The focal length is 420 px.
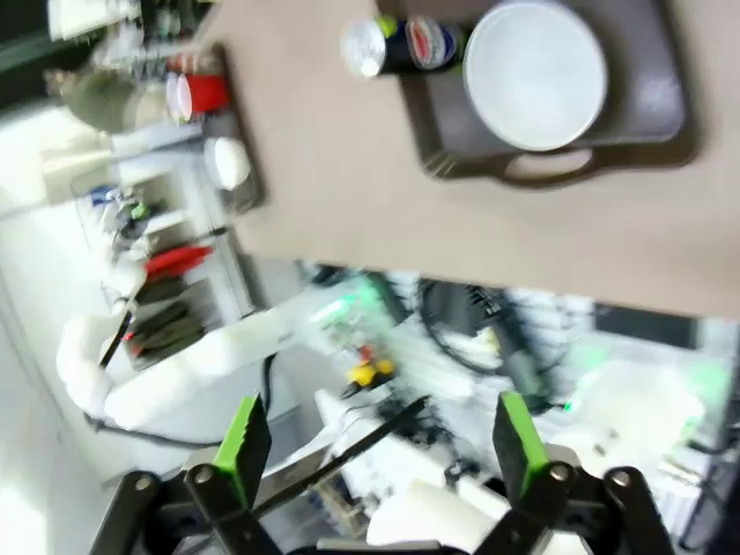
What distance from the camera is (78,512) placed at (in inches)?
94.34

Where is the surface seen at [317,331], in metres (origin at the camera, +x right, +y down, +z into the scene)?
(-0.146, 0.112, 1.044)

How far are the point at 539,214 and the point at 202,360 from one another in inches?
31.66

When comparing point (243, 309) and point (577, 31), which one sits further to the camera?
point (243, 309)

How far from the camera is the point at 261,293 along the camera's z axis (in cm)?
420.0

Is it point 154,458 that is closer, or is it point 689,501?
point 689,501

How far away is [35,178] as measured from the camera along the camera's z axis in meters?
2.546

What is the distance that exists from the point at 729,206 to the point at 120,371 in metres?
4.377

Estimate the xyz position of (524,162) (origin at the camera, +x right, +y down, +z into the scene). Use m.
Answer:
(0.134, -0.112, 0.352)

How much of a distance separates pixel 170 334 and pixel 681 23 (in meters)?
4.296

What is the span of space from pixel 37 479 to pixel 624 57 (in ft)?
11.794

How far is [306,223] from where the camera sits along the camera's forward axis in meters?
0.754

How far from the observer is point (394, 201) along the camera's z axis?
0.529 metres

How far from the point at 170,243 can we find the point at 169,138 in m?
0.961

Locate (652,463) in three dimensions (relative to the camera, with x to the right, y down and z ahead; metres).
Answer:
(0.311, 0.198, 0.370)

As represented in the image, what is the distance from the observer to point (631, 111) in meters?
0.254

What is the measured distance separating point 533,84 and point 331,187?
15.25 inches

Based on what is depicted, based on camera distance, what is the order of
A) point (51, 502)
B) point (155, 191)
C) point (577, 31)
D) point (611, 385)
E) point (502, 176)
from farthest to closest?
1. point (155, 191)
2. point (51, 502)
3. point (611, 385)
4. point (502, 176)
5. point (577, 31)

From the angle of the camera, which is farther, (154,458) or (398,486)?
(154,458)

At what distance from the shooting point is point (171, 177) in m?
3.386

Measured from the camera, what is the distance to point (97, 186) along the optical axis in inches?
115.87

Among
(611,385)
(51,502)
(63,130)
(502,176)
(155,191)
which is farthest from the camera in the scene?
(155,191)

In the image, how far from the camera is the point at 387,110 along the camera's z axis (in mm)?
468
